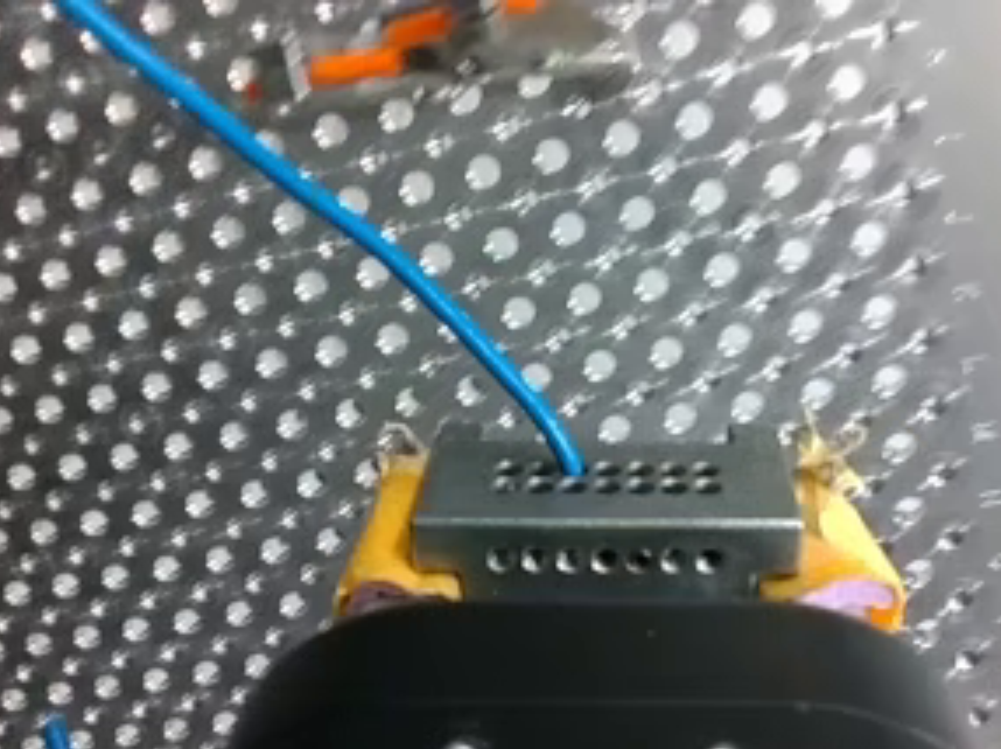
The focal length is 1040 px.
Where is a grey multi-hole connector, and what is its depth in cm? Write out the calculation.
Position in the image: (673, 523)
Opposite edges: (418, 510), (799, 514)
Size in pixels = sqrt((799 - 418)^2 + (514 - 510)^2) = 381 px
True size ≈ 4.3 cm
Distance from the camera = focal length * true size / size in pixels = 1040 * 4.3 / 381 = 11.7 cm
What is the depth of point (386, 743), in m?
0.076
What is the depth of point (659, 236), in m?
0.293
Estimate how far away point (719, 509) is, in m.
0.117
